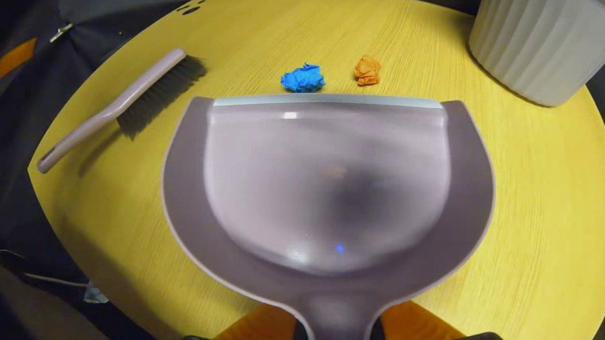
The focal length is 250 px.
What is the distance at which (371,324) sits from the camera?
0.088 metres

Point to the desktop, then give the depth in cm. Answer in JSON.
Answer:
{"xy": [536, 219], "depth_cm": 14.7}

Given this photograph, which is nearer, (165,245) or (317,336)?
(317,336)

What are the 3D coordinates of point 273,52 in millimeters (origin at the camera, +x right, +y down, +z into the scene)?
(-42, -172, 286)

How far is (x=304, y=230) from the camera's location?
0.539 feet

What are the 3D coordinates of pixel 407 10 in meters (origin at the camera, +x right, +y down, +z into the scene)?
(0.157, -0.298, 0.295)

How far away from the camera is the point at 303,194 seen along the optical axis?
174 mm

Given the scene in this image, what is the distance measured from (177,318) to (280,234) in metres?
0.151

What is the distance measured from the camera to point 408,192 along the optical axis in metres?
0.163

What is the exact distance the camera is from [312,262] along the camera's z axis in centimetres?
15.3

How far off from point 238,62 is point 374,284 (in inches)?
12.37

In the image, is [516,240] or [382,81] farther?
[382,81]

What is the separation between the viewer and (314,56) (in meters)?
0.268

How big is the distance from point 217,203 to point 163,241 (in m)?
0.098

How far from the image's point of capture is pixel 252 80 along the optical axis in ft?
0.879

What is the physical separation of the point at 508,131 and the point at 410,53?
0.510ft

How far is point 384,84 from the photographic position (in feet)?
0.763

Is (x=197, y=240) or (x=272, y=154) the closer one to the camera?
(x=197, y=240)
